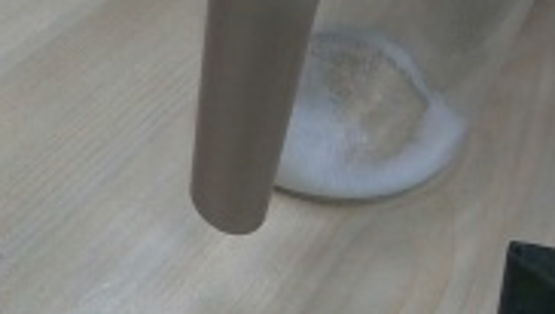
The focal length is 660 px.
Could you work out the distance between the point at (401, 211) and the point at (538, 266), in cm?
9.6
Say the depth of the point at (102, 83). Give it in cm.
20.6
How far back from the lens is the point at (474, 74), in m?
0.169
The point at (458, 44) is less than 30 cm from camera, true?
yes
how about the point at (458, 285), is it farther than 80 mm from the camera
yes
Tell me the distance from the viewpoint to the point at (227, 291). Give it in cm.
16.1
